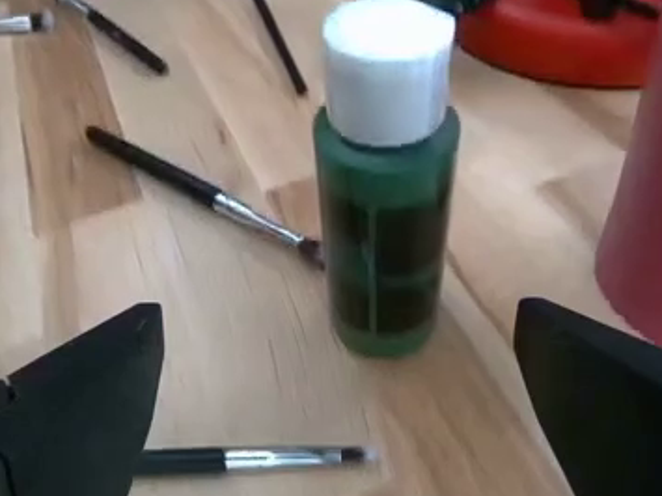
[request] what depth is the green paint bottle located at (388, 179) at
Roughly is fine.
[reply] 131 mm
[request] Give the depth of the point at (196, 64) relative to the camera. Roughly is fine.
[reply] 303 mm
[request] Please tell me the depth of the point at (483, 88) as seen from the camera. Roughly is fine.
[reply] 274 mm
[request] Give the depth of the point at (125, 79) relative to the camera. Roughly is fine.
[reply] 298 mm
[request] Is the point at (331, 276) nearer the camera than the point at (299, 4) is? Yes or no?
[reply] Yes
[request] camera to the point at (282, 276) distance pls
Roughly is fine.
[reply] 208 mm
